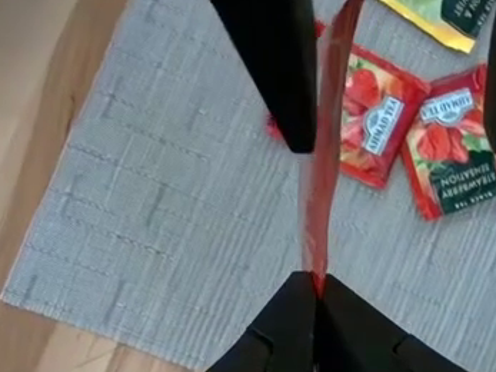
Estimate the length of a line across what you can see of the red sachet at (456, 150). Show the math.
Real size ≈ 7.6 cm
Endpoints: (432, 81), (474, 202)
Size in the image = √((474 − 432)² + (202 − 81)²) = 128 px
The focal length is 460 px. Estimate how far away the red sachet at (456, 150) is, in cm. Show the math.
Depth = focal length × real size / size in the image = 460 × 7.6 / 128 = 27.3 cm
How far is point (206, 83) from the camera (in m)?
0.252
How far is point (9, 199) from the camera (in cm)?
23.7
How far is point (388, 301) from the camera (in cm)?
27.5
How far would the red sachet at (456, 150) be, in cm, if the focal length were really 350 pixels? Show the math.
Depth = focal length × real size / size in the image = 350 × 7.6 / 128 = 20.8 cm
